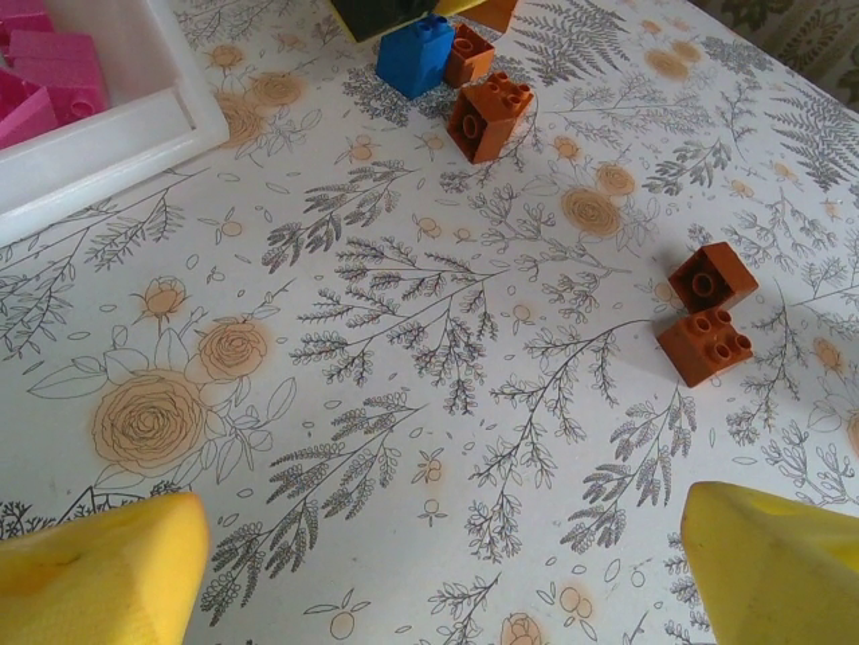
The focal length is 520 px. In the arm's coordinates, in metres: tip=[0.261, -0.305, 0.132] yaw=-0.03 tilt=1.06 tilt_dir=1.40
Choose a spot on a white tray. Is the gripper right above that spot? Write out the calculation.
White tray: pixel (165, 120)
Going straight down, the gripper lands at: (367, 594)
Error right in the picture ≈ -0.105 m
Error up in the picture ≈ 0.176 m
Picture right, in the arm's axes = (cos(yaw), sin(yaw)) = (cos(-0.03), sin(-0.03)) = (1.000, -0.030)
Picture up, in the arm's axes = (-sin(yaw), cos(yaw)) = (0.030, 1.000)
Move = error right × picture right + error up × picture up = -0.105 × (1.000, -0.030) + 0.176 × (0.030, 1.000) = (-0.100, 0.179) m
Goal = tip + move = (0.261, -0.305) + (-0.100, 0.179) = (0.161, -0.126) m
Length of the move = √((-0.100)² + 0.179²) = 0.205 m
Lined up (within 0.02 m)? 0.205 ≥ 0.02, so no
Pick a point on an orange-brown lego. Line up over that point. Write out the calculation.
Orange-brown lego: pixel (702, 343)
Going straight down, the gripper lands at: (367, 594)
Error right in the picture ≈ 0.159 m
Error up in the picture ≈ 0.113 m
Picture right, in the arm's axes = (cos(yaw), sin(yaw)) = (cos(-0.03), sin(-0.03)) = (1.000, -0.030)
Picture up, in the arm's axes = (-sin(yaw), cos(yaw)) = (0.030, 1.000)
Move = error right × picture right + error up × picture up = 0.159 × (1.000, -0.030) + 0.113 × (0.030, 1.000) = (0.162, 0.108) m
Goal = tip + move = (0.261, -0.305) + (0.162, 0.108) = (0.423, -0.197) m
Length of the move = √(0.162² + 0.108²) = 0.195 m
Already lined up (within 0.02 m)? 0.195 ≥ 0.02, so no
